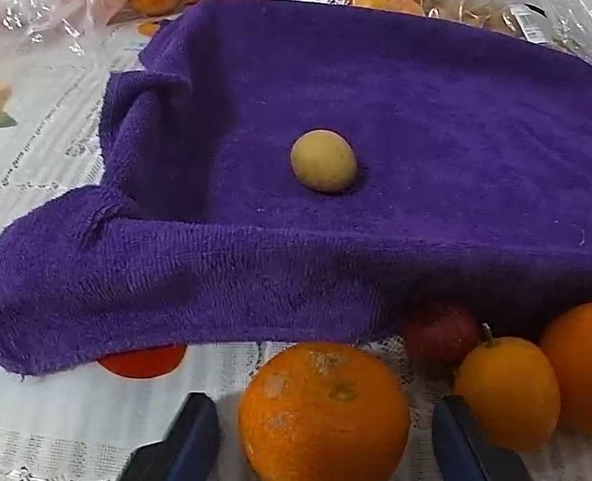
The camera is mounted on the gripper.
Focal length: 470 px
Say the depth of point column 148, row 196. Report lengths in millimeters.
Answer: Approx. 143 mm
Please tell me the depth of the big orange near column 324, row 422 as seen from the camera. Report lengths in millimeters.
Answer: Approx. 95 mm
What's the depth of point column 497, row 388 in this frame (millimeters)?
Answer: Approx. 108 mm
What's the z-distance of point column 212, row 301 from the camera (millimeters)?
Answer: Approx. 129 mm
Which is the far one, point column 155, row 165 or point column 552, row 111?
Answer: Point column 552, row 111
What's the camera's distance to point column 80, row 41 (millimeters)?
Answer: Approx. 273 mm
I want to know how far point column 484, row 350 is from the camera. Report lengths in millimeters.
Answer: Approx. 117 mm
